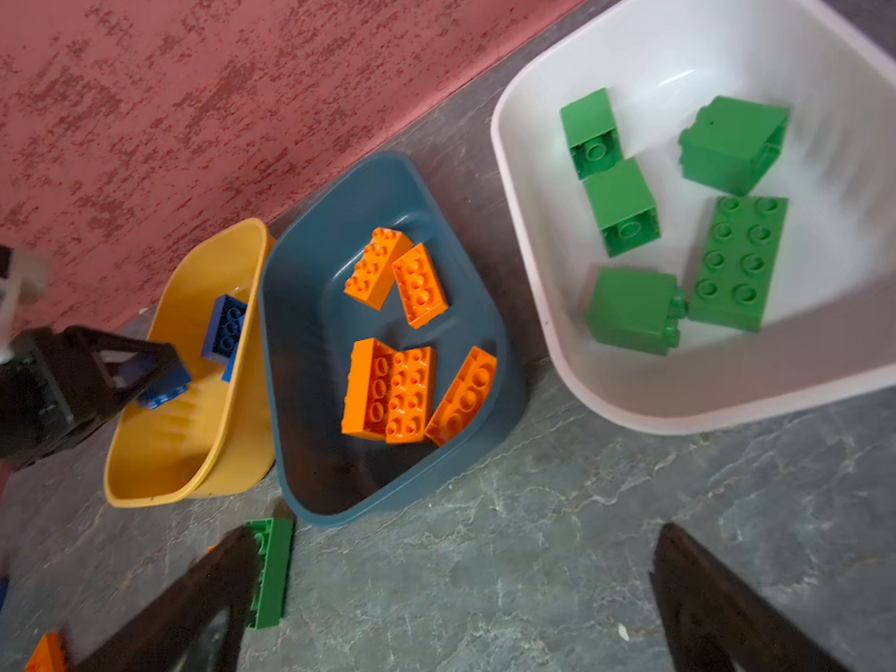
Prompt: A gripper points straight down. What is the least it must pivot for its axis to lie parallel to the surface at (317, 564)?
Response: about 90°

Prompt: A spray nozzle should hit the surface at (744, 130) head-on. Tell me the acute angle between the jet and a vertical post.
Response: about 1°

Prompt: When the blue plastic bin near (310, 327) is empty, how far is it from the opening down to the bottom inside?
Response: about 6.4 cm

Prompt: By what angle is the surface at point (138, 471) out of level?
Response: about 83°

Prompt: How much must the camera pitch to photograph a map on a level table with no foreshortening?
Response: about 38°

